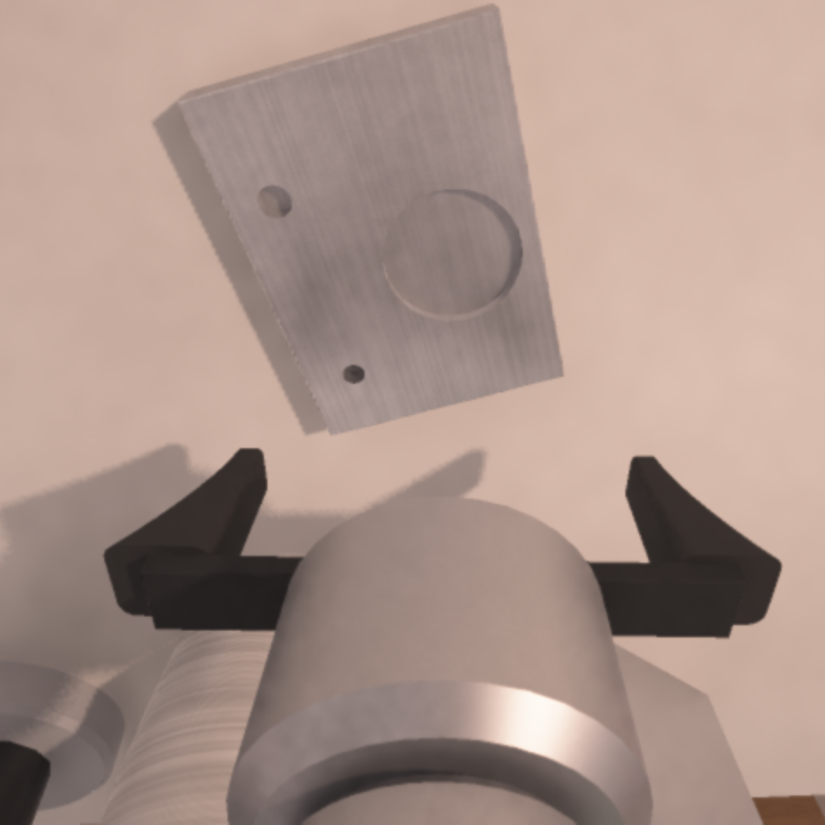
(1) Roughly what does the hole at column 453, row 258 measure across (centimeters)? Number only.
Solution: 4
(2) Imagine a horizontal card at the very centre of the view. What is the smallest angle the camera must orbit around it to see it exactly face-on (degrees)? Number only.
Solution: 36
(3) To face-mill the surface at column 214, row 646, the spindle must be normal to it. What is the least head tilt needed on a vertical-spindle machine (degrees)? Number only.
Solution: 81
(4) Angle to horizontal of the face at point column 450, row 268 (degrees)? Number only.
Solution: 0
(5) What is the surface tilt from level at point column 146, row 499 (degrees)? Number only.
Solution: 0
